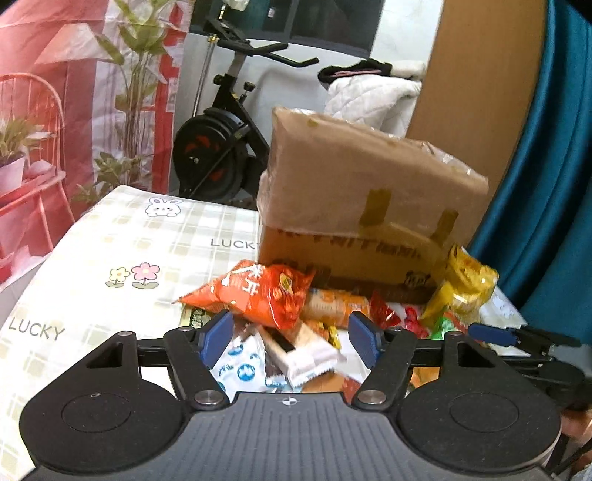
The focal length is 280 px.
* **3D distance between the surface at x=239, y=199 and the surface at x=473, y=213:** 49.7 in.
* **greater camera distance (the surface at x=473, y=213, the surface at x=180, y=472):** The surface at x=473, y=213.
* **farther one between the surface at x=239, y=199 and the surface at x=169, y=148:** The surface at x=239, y=199.
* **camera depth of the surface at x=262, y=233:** 13.5 in.
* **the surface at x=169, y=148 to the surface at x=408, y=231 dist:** 41.2 in.
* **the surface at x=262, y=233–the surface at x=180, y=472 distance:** 12.4 in.
